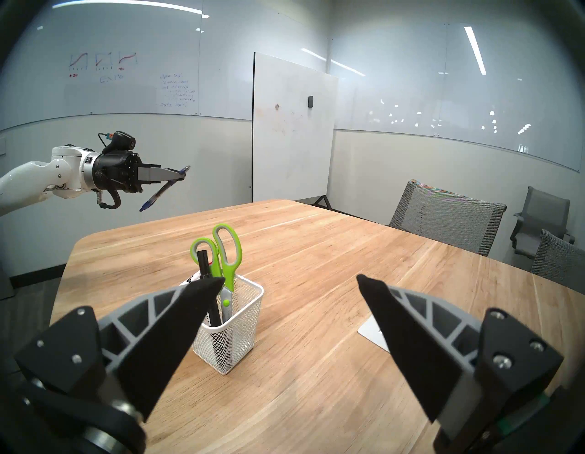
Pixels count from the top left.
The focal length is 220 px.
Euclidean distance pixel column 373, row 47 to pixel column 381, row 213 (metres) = 1.97
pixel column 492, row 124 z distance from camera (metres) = 1.67
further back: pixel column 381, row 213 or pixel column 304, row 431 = pixel column 381, row 213
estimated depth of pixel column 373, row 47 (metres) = 2.31
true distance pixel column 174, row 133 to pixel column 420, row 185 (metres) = 1.92
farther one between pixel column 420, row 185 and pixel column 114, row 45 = pixel column 114, row 45
